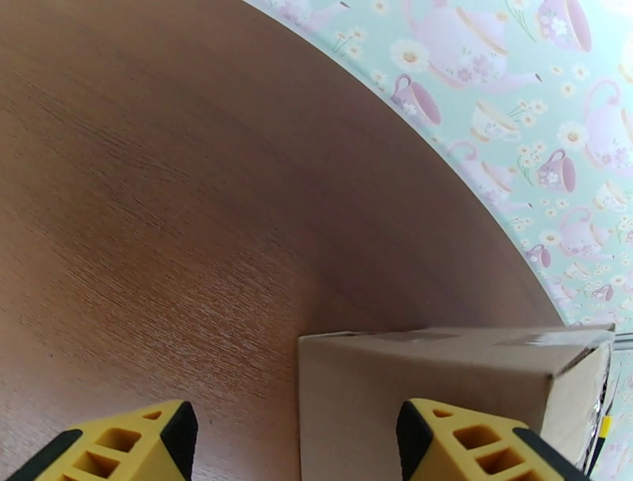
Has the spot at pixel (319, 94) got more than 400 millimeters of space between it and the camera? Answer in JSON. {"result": false}
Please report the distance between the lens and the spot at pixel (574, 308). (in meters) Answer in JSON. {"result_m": 0.479}
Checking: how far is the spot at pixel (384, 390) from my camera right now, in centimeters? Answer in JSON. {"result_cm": 13.5}
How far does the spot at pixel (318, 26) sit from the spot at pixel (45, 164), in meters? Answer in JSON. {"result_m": 0.267}
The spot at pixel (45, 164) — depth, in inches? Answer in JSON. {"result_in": 5.8}
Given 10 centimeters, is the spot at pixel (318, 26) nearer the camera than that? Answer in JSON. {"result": false}
